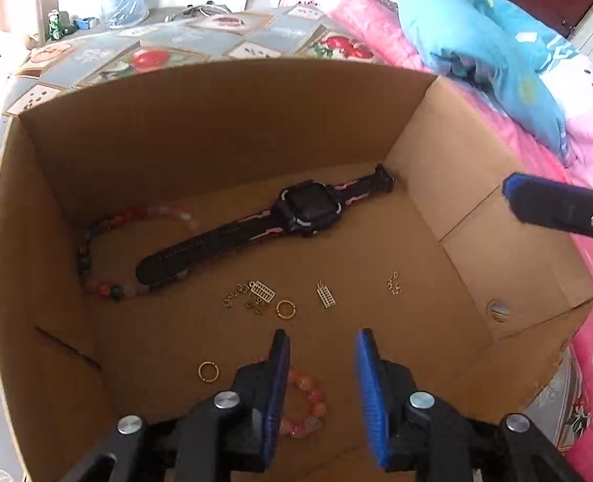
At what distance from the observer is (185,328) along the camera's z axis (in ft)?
0.596

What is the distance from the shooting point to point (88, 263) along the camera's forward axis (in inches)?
7.09

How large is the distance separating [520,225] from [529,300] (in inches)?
2.36

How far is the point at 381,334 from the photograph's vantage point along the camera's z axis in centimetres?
21.4

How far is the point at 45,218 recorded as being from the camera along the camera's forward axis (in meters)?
0.141

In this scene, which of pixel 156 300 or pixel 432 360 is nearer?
pixel 156 300

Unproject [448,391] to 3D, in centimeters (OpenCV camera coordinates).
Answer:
(11.1, 10.9, 19.5)

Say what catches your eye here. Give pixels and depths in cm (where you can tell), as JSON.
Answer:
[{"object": "box", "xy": [214, 122], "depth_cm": 18.6}, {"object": "gold ring", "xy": [209, 372]}]

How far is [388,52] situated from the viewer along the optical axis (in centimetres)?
46.5

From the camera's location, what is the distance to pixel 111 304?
0.175m

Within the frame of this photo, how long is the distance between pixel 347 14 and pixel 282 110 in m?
0.503

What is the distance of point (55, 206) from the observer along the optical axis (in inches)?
6.32

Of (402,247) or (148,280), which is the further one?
(402,247)

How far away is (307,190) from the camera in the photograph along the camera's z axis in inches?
9.67

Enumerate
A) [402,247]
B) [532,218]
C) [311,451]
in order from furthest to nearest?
[402,247] → [311,451] → [532,218]

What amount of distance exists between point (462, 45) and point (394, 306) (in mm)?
382

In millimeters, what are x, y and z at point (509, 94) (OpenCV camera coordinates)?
(329, -241, 384)

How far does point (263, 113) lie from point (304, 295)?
125 millimetres
